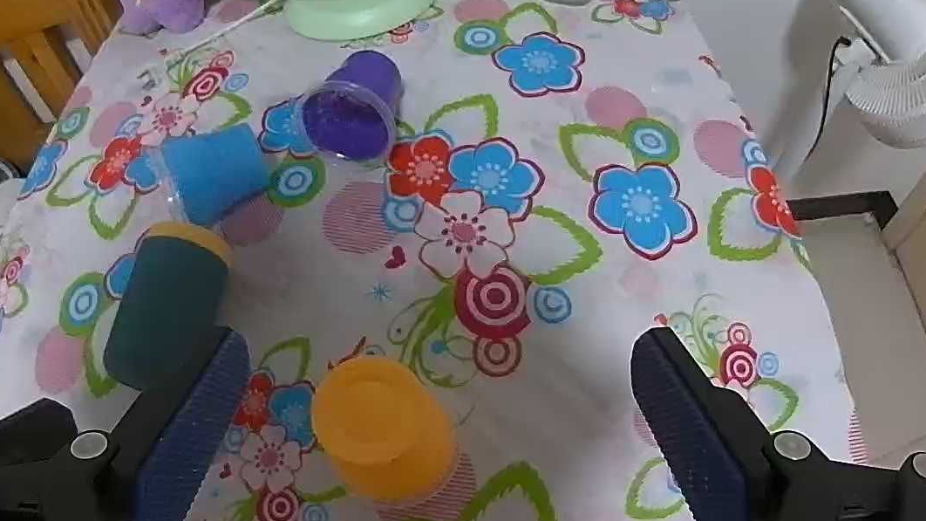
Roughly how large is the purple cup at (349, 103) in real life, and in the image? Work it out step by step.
Actual size ≈ 8.7 cm
Edges: (341, 158), (357, 51)
Size in pixels = sqrt((357 - 341)^2 + (158 - 51)^2) = 108 px
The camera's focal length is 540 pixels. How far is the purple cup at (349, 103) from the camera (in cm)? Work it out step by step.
Depth = focal length * actual size / size in pixels = 540 * 8.7 / 108 = 43.5 cm
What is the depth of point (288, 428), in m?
0.30
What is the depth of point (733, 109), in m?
0.43
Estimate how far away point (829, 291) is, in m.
1.05
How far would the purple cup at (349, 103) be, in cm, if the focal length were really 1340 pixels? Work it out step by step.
Depth = focal length * actual size / size in pixels = 1340 * 8.7 / 108 = 107.9 cm
